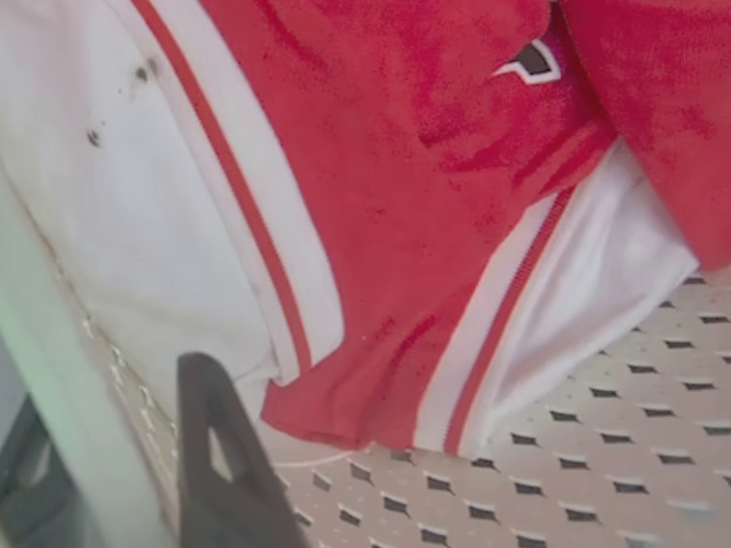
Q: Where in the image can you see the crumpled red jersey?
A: x=418, y=13
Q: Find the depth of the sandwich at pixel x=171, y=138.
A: No sandwich in this image
